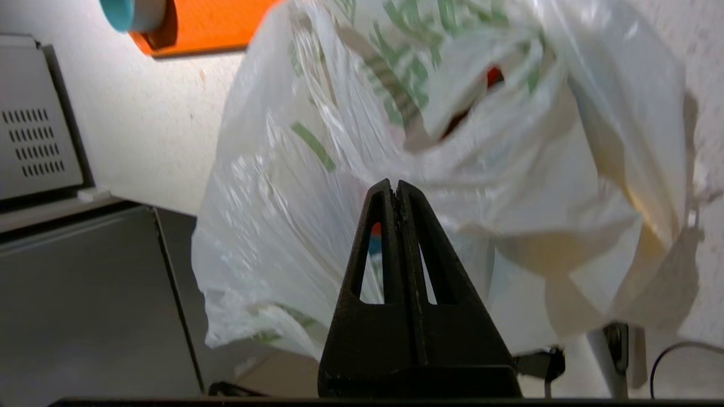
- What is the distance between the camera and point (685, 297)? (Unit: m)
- 0.270 metres
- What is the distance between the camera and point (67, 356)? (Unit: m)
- 0.810 metres
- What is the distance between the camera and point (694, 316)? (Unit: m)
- 0.270 metres
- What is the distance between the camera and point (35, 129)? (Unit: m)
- 0.823 metres
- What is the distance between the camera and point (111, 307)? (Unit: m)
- 0.869 metres
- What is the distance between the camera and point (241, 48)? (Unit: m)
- 0.481 metres
